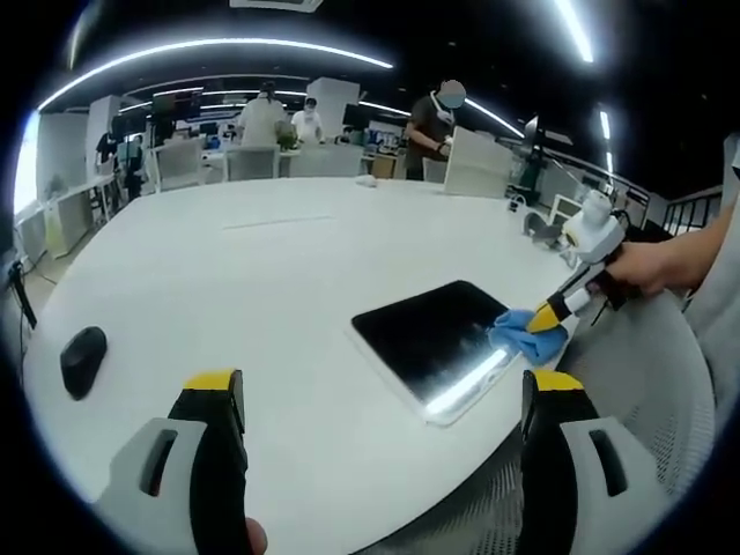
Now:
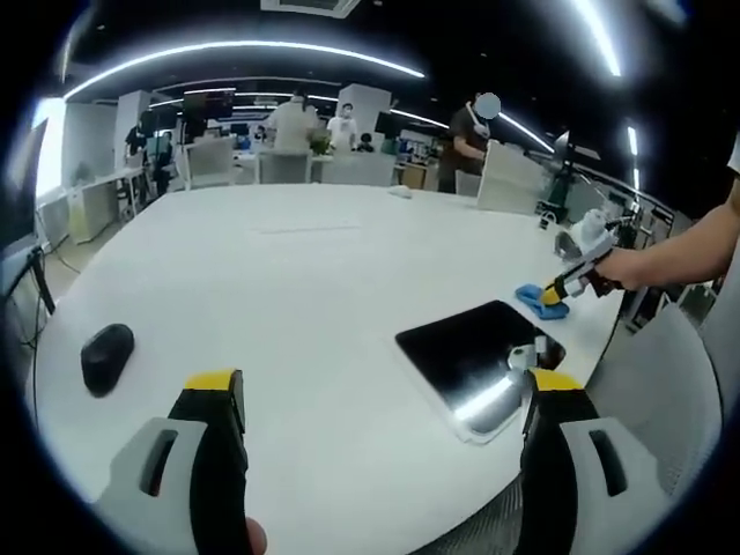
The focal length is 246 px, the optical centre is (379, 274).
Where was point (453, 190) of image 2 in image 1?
[421, 177]
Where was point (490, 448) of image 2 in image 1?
[456, 429]
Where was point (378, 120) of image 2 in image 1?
[346, 113]
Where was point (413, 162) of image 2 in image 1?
[382, 153]
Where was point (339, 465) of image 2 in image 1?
[299, 450]
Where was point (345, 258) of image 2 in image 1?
[307, 248]
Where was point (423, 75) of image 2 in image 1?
[391, 66]
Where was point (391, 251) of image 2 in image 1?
[353, 239]
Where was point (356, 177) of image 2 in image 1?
[324, 170]
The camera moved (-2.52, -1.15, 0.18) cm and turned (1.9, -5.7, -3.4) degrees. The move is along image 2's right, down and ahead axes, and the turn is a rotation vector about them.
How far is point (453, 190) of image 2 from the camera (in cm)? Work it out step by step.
In image 1: (421, 177)
Lens distortion: too large to triangulate
Estimated depth ≈ 173.4 cm
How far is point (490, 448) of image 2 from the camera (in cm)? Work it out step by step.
In image 1: (456, 429)
Lens distortion: too large to triangulate
Estimated depth ≈ 17.6 cm
